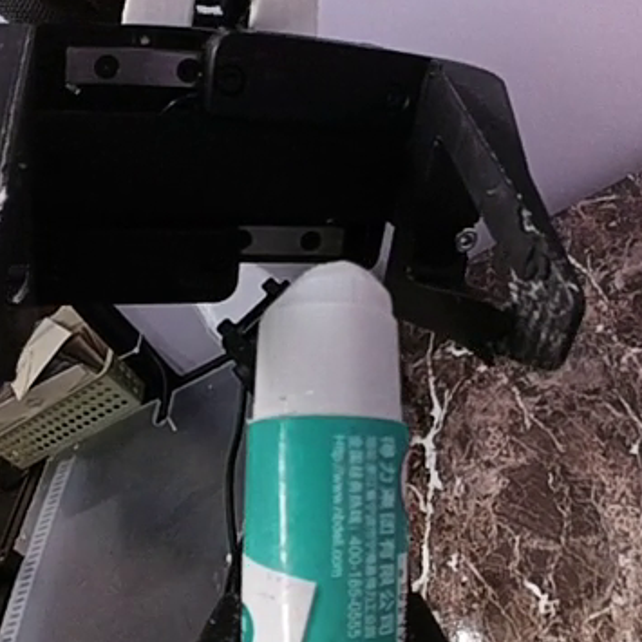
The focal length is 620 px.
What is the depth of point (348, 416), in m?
0.080
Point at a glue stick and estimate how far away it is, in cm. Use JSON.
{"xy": [326, 525], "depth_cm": 7.5}
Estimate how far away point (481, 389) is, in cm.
49.0
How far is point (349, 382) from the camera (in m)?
0.082
